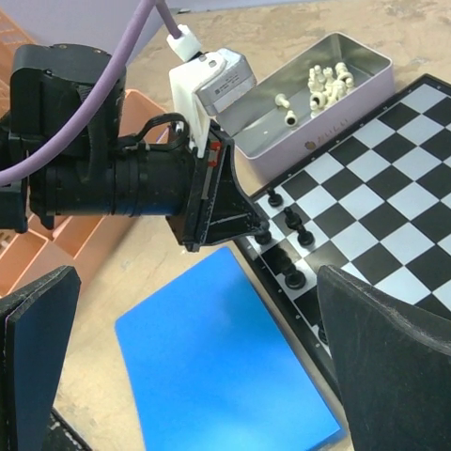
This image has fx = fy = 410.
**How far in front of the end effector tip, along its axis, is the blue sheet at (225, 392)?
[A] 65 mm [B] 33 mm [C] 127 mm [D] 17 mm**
B

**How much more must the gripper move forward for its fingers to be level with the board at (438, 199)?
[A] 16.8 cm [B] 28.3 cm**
A

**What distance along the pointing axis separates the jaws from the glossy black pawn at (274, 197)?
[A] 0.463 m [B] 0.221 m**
B

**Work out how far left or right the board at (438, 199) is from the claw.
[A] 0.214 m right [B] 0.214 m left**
A

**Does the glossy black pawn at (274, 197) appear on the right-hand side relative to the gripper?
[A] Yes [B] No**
A

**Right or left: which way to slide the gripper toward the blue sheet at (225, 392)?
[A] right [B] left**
A

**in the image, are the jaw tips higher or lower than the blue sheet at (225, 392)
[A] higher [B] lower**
A

